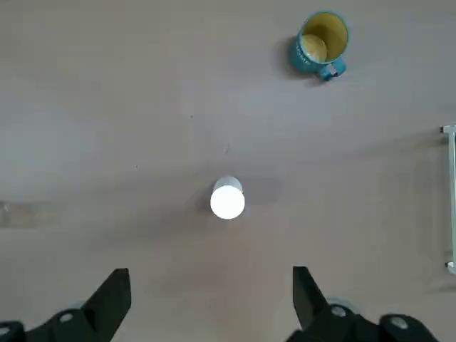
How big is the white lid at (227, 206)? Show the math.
Actual size: about 5.6 cm
Endpoints: (227, 185), (227, 219)
Apparent size = 219 - 185 = 34 px
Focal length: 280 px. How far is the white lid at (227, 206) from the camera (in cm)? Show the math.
Depth = focal length * actual size / apparent size = 280 * 5.6 / 34 = 46.1 cm
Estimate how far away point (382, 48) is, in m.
0.531
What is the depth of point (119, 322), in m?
0.125
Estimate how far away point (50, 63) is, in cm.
54.5
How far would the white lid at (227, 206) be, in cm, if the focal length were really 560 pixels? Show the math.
Depth = focal length * actual size / apparent size = 560 * 5.6 / 34 = 92.2 cm
